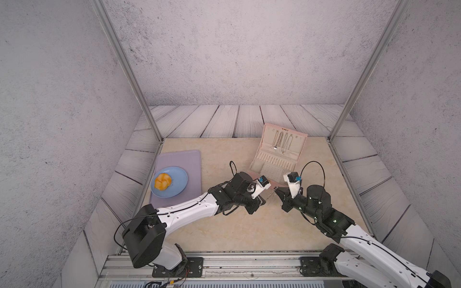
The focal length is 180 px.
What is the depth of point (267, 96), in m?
1.04
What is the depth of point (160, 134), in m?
1.24
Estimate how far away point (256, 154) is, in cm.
102.2
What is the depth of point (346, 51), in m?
0.85
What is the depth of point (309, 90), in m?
1.01
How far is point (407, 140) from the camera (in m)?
0.72
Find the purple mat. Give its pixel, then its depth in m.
(192, 165), 1.077 m
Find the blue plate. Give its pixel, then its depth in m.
(179, 176), 1.026 m
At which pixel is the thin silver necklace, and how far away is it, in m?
(291, 137), 0.961 m
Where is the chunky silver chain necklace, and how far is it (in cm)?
(279, 142), 100.9 cm
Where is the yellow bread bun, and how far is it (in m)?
(162, 182), 0.978 m
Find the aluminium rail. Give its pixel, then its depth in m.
(226, 270), 0.744 m
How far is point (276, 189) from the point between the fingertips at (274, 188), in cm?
2.0
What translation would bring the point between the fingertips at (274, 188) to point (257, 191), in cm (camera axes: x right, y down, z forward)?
-7.4, 0.2, -5.7
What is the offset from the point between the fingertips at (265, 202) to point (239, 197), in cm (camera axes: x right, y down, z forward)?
-11.1, -5.1, -11.1
